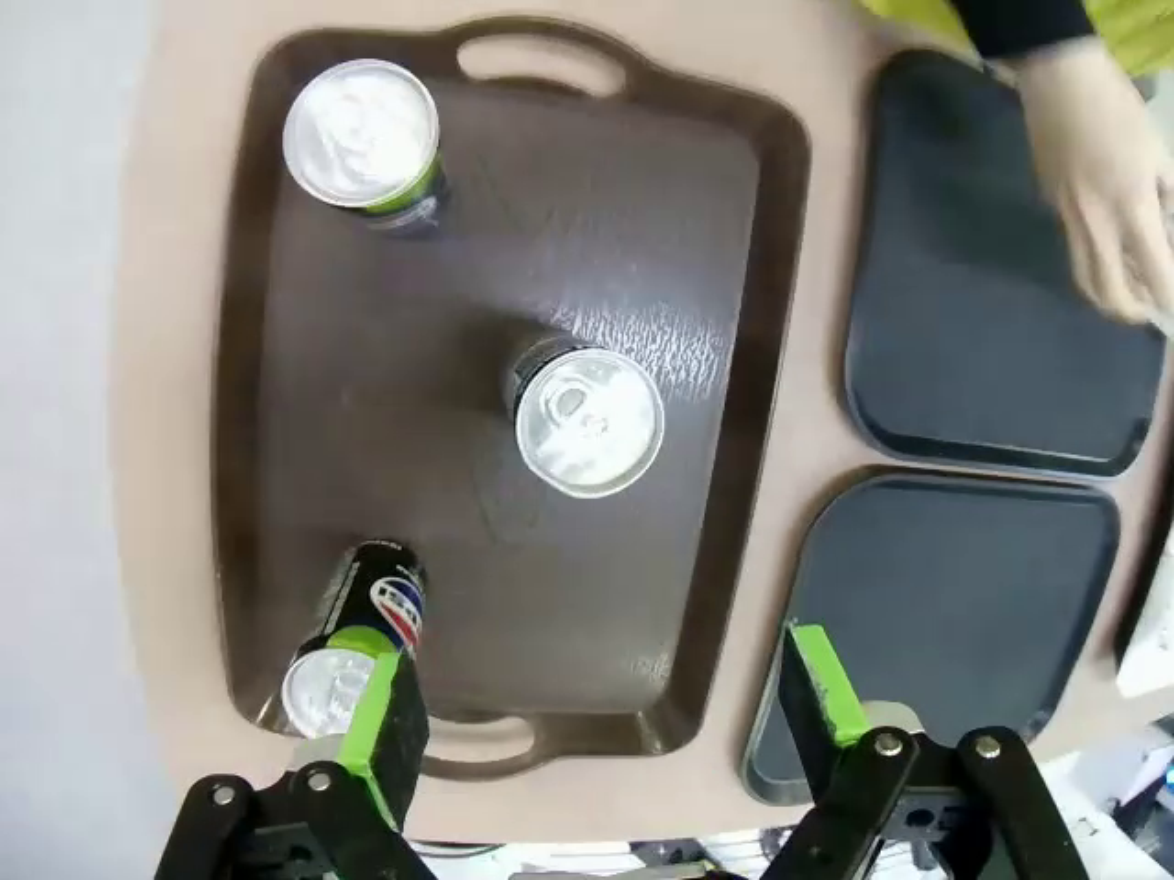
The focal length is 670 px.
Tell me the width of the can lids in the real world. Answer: 5.2cm
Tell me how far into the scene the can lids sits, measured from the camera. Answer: 22.5cm
